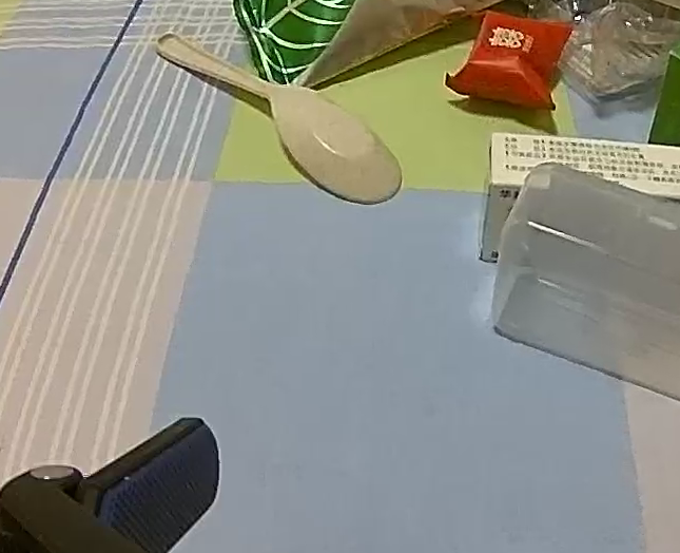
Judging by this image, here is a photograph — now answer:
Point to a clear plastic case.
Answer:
(642, 301)

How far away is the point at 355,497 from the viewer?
8.64 inches

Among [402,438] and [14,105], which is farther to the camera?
[14,105]

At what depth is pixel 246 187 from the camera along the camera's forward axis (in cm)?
30.2

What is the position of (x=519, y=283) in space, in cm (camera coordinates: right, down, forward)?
(5.3, 0.2, 23.0)

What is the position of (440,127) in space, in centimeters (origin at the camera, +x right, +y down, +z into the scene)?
(4.0, -6.1, 31.8)

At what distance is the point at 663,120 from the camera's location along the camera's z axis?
10.92 inches

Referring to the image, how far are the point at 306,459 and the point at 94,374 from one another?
0.253ft

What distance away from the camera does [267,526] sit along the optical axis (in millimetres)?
216

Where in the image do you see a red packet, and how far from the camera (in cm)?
(513,58), 31.2 cm

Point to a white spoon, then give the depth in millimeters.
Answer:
(292, 121), 299 millimeters

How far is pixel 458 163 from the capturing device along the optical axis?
303mm

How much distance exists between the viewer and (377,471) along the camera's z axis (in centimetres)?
22.4

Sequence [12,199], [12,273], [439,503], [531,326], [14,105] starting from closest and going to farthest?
[439,503]
[531,326]
[12,273]
[12,199]
[14,105]

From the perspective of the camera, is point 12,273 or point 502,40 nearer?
point 12,273

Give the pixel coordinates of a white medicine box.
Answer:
(666, 190)

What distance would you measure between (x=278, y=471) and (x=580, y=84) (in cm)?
21.4

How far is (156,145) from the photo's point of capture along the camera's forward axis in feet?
1.05

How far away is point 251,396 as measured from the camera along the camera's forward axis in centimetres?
24.3

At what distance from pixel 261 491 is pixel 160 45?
0.23m

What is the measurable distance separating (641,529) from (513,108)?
0.19 meters
